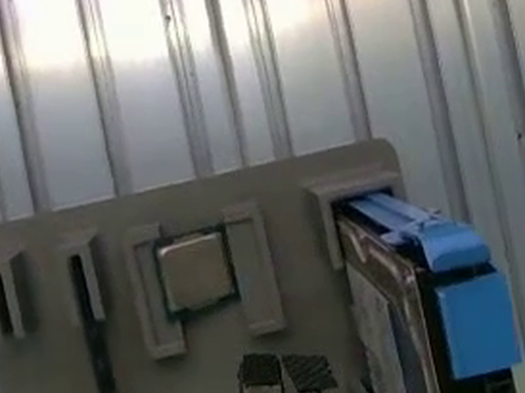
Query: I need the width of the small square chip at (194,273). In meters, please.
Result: 0.032 meters
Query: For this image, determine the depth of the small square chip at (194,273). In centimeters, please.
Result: 35.0 centimeters
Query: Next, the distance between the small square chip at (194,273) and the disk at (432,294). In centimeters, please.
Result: 15.7 centimeters
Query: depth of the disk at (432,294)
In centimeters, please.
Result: 21.4 centimeters
